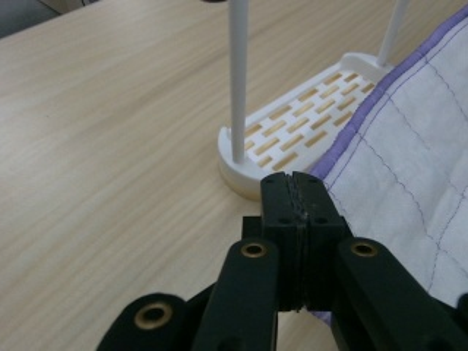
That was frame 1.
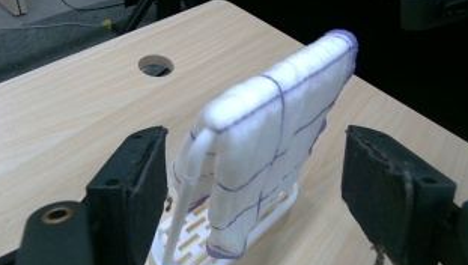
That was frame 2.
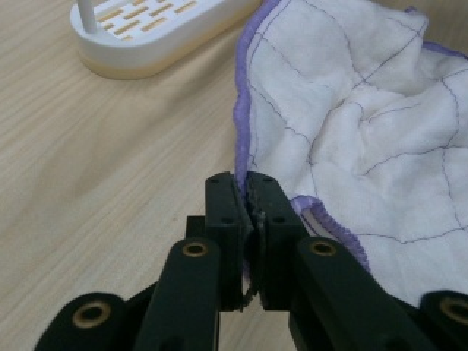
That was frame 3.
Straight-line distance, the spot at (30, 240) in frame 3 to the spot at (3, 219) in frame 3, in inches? 0.7 inches
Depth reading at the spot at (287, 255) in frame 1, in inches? 3.1 inches
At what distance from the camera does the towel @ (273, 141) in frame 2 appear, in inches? 6.9 inches
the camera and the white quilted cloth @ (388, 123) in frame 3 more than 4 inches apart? yes
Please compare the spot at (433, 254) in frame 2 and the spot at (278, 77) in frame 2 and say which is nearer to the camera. the spot at (433, 254) in frame 2
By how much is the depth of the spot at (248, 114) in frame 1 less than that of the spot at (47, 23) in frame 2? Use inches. 46.5 inches
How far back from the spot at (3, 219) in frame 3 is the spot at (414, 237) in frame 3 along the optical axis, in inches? 0.9 inches
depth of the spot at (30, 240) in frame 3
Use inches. 5.4 inches
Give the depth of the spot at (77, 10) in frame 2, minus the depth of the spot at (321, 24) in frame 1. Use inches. 47.8 inches
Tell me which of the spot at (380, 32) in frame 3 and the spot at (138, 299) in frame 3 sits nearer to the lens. the spot at (138, 299) in frame 3
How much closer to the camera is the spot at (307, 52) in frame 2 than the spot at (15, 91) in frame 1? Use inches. 3.7 inches
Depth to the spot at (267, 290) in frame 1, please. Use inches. 2.3 inches
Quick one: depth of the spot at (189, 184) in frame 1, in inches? 8.6 inches
